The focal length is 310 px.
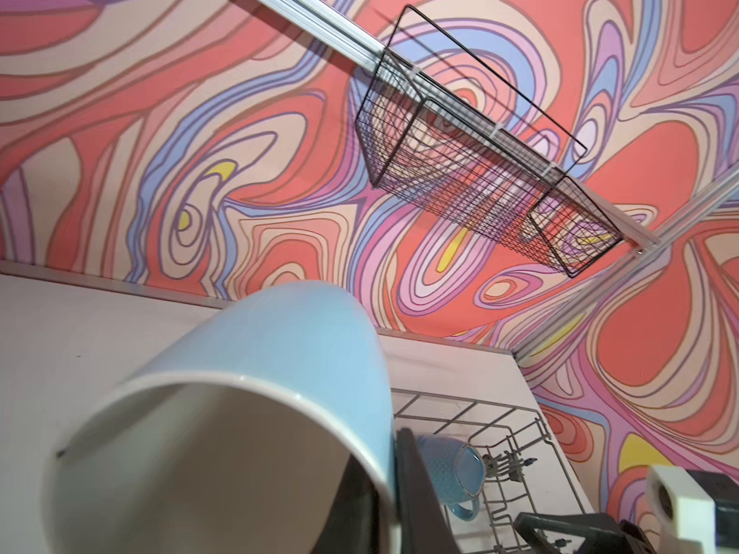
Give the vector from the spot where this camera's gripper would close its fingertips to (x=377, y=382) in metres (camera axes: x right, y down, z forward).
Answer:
(-0.001, -0.019, 0.002)

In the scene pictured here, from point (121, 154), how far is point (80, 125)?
0.146 ft

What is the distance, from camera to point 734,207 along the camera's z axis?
2.013 ft

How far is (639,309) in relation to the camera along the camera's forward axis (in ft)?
2.37

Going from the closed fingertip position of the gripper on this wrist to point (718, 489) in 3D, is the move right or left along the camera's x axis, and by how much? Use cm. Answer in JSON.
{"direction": "right", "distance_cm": 22.2}

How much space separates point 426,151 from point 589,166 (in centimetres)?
33.3

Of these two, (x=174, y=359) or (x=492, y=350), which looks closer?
(x=174, y=359)

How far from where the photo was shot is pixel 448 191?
553 millimetres

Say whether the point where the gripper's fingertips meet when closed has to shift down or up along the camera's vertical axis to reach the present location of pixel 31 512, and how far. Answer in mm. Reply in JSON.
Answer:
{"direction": "down", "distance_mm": 168}

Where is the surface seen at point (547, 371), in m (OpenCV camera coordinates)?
(0.529, 0.262, 0.899)

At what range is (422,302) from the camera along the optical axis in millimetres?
738

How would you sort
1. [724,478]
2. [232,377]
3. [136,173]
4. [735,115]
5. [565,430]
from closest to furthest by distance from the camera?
[232,377], [724,478], [136,173], [735,115], [565,430]

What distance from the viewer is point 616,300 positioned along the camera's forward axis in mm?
770

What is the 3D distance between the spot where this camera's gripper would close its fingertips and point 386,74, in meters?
0.39

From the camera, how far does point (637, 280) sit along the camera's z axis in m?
0.74

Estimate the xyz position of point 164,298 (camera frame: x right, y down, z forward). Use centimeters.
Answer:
(-35.0, 3.4, 54.8)

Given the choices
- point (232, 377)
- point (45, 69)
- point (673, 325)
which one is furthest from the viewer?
point (673, 325)

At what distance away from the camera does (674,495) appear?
193 mm

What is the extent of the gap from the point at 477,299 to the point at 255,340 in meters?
0.76

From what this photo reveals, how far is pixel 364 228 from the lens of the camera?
1.874 ft

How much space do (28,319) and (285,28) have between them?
48.3cm

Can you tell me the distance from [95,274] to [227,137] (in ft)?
1.05

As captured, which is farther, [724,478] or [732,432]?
[732,432]

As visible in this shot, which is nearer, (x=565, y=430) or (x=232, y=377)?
(x=232, y=377)

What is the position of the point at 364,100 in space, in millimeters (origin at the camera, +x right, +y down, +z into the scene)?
(-6, -230, 429)

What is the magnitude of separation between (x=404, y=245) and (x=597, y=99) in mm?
393

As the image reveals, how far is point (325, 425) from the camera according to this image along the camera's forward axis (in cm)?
6.8
